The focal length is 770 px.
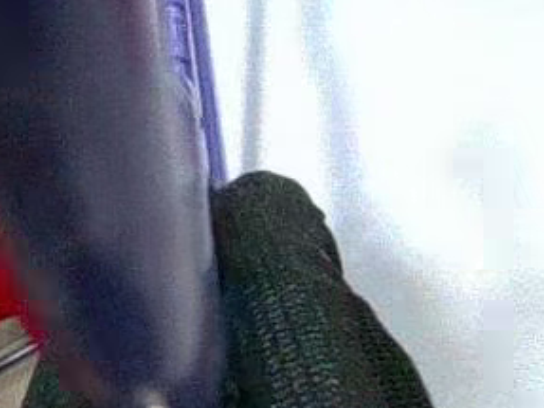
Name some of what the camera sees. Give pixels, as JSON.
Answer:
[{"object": "purple hanger bar", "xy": [181, 8]}]

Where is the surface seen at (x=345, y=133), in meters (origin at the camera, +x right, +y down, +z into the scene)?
(0.020, -0.020, 0.226)

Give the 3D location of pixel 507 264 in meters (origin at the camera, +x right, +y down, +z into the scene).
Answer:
(0.053, 0.014, 0.187)

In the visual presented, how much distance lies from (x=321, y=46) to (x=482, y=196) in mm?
80

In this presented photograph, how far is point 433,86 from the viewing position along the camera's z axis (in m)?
0.23

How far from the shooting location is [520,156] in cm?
20.8

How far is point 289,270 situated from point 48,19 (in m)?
0.03

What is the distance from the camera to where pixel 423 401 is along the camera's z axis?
2.62 inches

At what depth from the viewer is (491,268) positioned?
0.612 feet

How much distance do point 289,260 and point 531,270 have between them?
0.413 feet

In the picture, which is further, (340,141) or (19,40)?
(340,141)

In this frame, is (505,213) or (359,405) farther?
(505,213)

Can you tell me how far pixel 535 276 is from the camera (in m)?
0.18

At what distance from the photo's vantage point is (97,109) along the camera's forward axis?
73mm

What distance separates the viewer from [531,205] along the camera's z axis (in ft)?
0.65

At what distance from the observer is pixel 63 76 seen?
73mm
